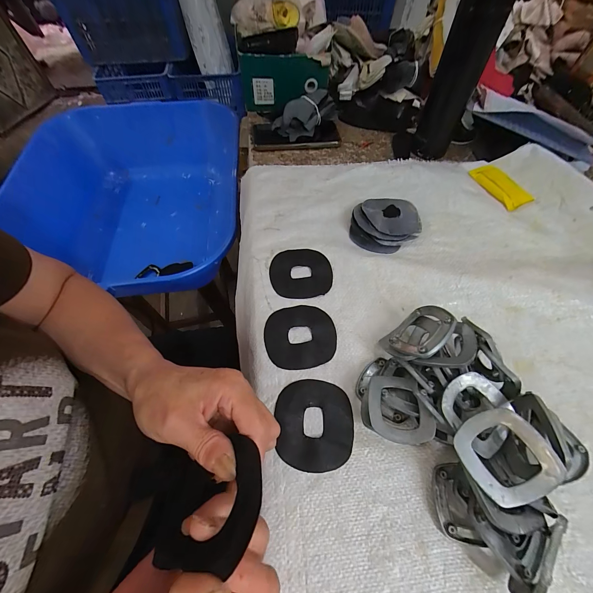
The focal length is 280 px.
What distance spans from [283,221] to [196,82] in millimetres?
1663

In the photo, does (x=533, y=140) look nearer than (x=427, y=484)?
No

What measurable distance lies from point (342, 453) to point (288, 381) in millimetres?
84

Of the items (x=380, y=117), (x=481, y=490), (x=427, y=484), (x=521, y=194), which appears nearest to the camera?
(x=481, y=490)

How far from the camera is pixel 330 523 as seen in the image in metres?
0.233

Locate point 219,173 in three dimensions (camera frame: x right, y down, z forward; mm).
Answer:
(-236, -378, 843)

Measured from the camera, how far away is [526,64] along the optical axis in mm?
545

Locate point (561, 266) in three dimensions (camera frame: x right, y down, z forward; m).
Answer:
(0.359, -0.041, 0.373)

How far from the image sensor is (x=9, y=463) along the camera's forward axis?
17.1 centimetres

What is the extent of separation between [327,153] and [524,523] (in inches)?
21.50

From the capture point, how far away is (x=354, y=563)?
221mm

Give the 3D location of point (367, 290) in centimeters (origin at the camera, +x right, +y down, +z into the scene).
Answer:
(9.2, -0.8, 35.6)

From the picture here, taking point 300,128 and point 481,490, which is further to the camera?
point 300,128

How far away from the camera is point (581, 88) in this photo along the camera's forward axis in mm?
533

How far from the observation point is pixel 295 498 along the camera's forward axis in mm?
242

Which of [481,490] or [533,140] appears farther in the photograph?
[533,140]

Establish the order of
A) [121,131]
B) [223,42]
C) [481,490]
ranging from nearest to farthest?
1. [481,490]
2. [121,131]
3. [223,42]

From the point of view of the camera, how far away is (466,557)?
223mm

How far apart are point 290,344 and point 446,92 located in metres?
0.497

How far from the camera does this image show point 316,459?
256 millimetres

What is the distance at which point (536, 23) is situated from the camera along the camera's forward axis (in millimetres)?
559

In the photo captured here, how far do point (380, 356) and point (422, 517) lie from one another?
143 millimetres

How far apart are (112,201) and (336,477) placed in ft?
2.960
